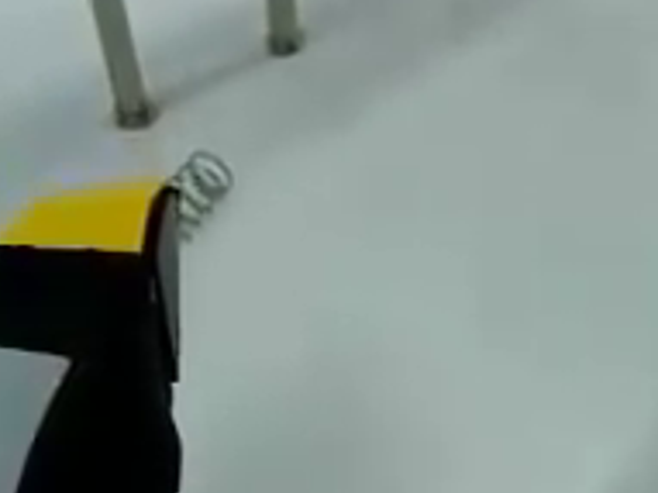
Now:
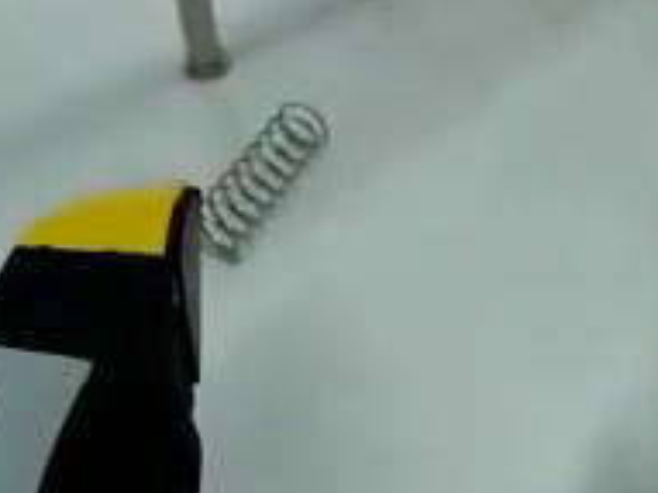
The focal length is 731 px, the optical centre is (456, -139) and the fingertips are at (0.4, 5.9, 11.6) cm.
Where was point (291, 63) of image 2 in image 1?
[216, 111]
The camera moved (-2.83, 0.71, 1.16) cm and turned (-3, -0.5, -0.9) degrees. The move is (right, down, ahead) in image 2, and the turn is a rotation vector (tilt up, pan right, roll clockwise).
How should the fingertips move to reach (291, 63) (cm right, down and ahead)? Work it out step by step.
Match in image 1: (216, 111)
Lens distortion: too large to triangulate
Estimated depth ≈ 23.9 cm
Right of the camera ≈ -5.6 cm
Down from the camera ≈ 6.9 cm
From the fingertips = (right, down, depth) - fingertips = (-5.6, 6.9, 23.9) - (0.4, 5.9, 11.6) = (-6.0, 1.0, 12.3) cm
Between the fingers? no
